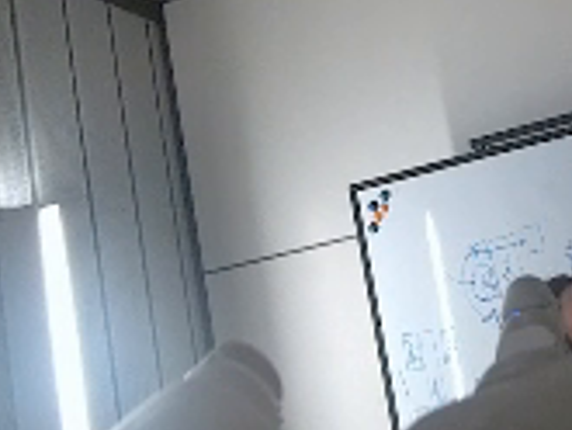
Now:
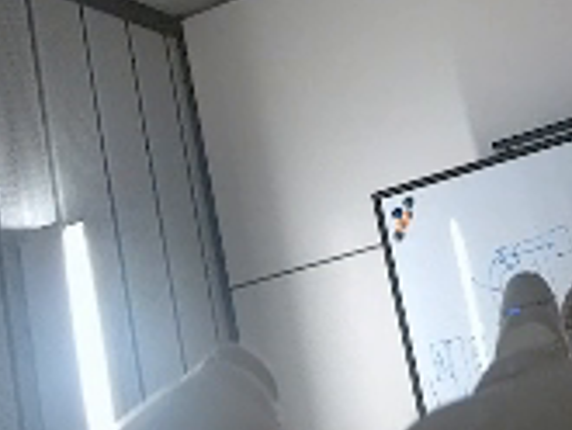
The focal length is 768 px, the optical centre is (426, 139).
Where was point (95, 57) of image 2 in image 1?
[75, 38]
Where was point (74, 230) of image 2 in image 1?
[50, 212]
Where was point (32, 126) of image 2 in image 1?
[11, 106]
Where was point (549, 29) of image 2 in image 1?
[528, 30]
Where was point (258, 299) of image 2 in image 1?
[231, 286]
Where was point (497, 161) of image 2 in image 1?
[474, 157]
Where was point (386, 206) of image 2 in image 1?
[362, 198]
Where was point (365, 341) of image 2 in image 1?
[337, 330]
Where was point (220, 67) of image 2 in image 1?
[200, 53]
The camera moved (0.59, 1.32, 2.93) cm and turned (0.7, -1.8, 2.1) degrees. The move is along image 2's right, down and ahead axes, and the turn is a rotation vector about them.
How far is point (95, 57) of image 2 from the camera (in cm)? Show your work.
In image 1: (75, 38)
Lens distortion: small, but non-square pixels can throw off triangulation
Depth ≈ 220.3 cm
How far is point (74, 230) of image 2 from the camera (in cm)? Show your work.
In image 1: (50, 212)
Lens distortion: small, but non-square pixels can throw off triangulation
Depth ≈ 181.3 cm
